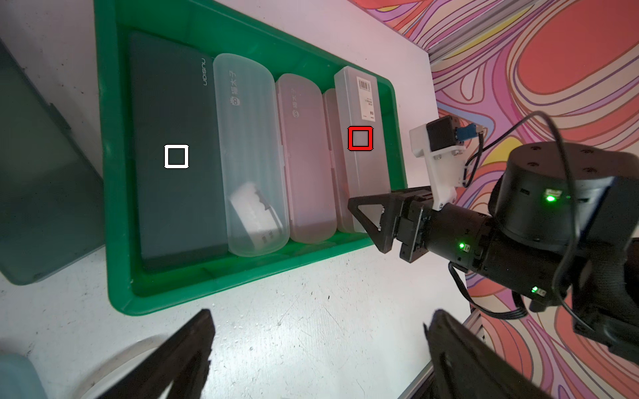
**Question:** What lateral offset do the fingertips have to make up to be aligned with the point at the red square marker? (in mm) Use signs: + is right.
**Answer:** 58

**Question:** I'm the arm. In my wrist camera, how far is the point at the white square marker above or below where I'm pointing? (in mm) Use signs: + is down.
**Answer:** -27

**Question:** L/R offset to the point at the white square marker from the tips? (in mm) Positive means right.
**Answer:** -131

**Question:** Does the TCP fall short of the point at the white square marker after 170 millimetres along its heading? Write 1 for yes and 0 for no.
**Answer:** 0

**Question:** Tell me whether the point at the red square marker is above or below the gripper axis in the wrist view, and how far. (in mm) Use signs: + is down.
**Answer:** -11

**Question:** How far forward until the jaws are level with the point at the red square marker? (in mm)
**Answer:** 263

